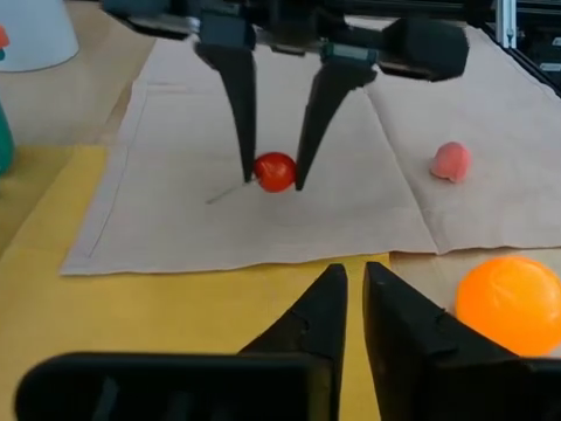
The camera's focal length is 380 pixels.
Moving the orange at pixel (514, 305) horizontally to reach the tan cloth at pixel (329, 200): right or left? left
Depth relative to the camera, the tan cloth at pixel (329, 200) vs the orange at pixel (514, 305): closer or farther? farther
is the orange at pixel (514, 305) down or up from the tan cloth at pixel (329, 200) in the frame down
